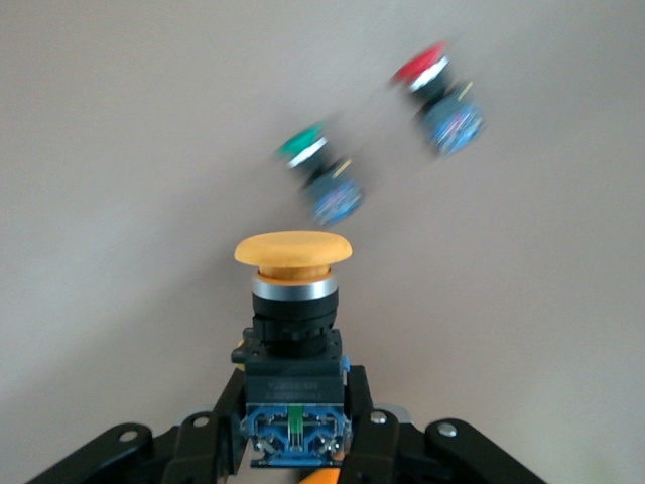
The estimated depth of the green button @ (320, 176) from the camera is 32.8 cm.
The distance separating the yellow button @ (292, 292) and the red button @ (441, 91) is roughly 25.0 cm.
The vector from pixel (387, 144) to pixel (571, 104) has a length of 15.9 cm.
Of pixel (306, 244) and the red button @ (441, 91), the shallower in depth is pixel (306, 244).
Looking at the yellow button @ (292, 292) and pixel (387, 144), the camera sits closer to the yellow button @ (292, 292).
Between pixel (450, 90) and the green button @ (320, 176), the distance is 12.8 cm.
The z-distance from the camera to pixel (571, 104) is 32.8 cm.
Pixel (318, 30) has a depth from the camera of 31.2 cm.
